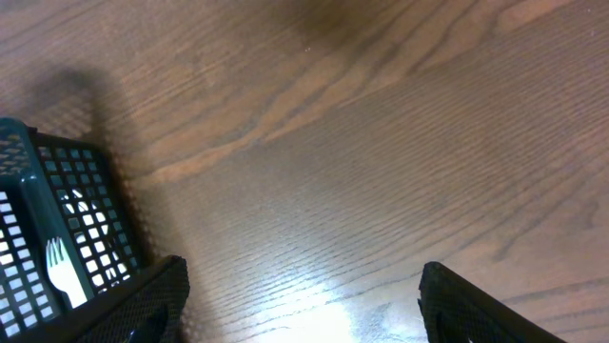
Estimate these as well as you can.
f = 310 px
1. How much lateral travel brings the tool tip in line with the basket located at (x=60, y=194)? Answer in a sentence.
It's 19.0 centimeters to the left.
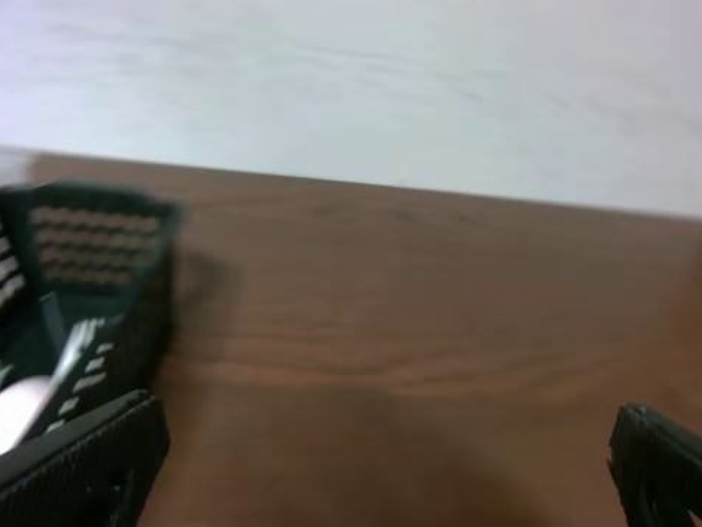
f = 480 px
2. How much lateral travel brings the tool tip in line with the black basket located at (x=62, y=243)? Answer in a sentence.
It's 23.0 centimeters to the left.
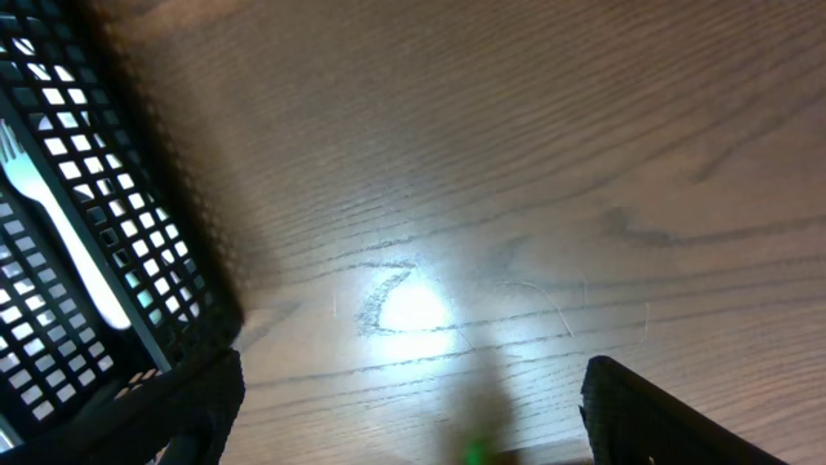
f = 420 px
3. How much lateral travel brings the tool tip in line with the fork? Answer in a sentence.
It's 24.8 centimeters to the left.
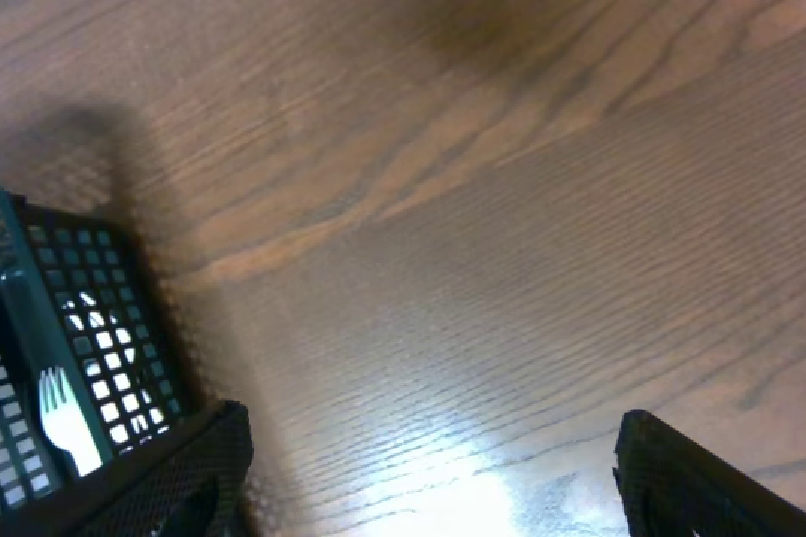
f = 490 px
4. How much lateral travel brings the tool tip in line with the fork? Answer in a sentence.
It's 23.5 centimeters to the left.
